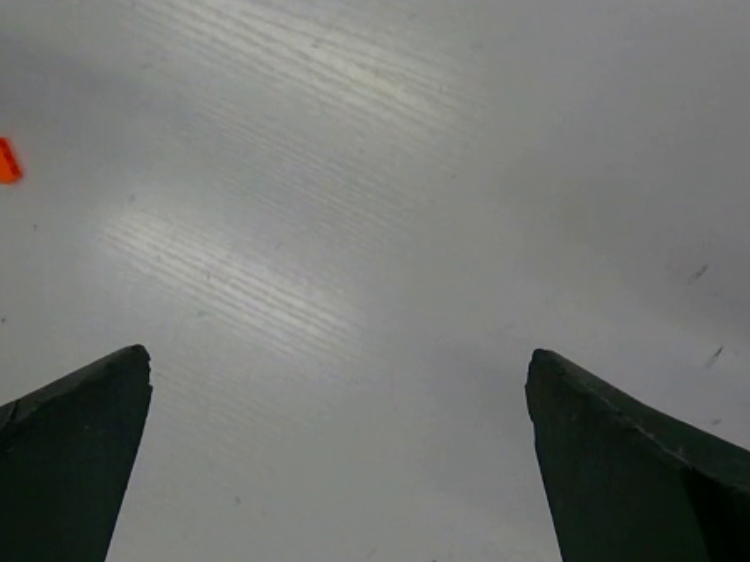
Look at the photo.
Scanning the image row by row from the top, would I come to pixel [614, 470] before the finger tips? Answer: no
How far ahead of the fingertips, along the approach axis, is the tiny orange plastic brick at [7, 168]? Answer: ~189 mm
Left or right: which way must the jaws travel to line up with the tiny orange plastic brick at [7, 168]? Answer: left
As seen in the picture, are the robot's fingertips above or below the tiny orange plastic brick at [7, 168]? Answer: below
